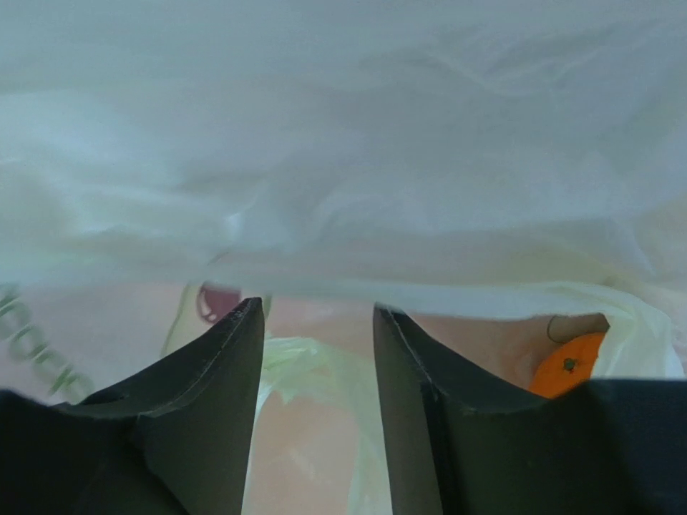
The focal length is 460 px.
**What's the z-distance of the spot at pixel <623, 301> from the camera? I need it in cm. A rough figure will do.**
24 cm

**Can you tell how far the spot at pixel <293, 422> is from the camera? I need it in cm. A rough figure will do.**
27 cm

**Which is farther away in this picture, the spot at pixel <348, 423> or the spot at pixel <495, 224>?**
the spot at pixel <348, 423>

**the camera and the spot at pixel <114, 100> less than 9.9 cm apart?**
no

**How far back from the lens is the spot at pixel <659, 105>? I need it in cm. A rough figure will do.**
23 cm

